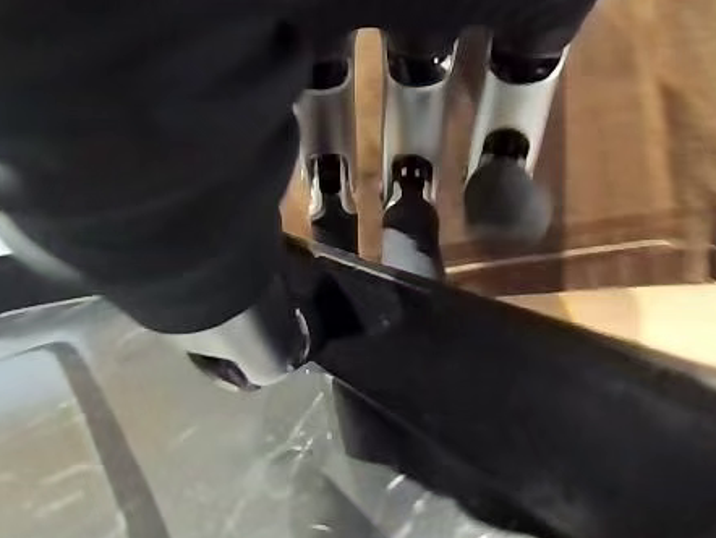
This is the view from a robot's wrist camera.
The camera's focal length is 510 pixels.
Let me know the depth of the surface at column 85, row 214. Use mm. Roughly is fine.
Answer: 54
How far is the surface at column 119, row 229 from the surface at column 468, row 457 (mm)? Roughly is fine.
Answer: 72
Which one's nearer, the surface at column 490, row 420 or the surface at column 247, row 504?
Answer: surface at column 490, row 420
